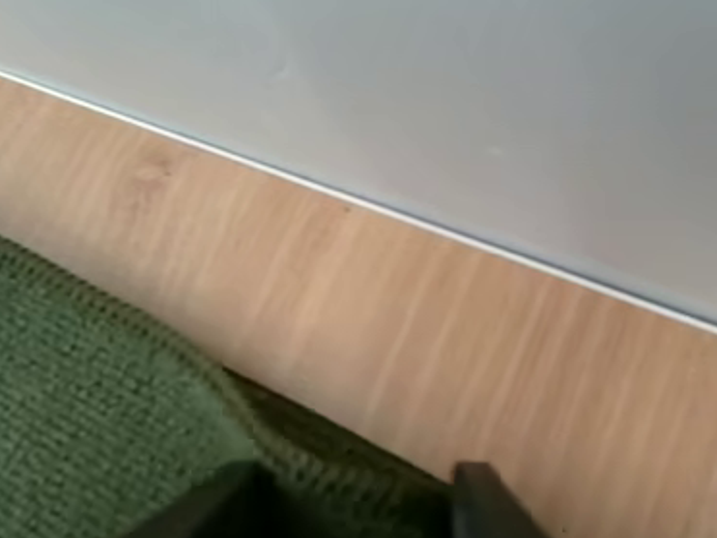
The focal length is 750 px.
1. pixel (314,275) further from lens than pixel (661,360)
Yep.
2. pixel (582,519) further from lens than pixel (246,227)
Nope.
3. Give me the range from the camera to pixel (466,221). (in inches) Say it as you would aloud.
Six inches.
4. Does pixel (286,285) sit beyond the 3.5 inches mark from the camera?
Yep.
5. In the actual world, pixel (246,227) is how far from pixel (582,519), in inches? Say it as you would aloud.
Three inches.
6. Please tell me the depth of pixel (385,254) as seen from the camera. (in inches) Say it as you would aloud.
Six inches.
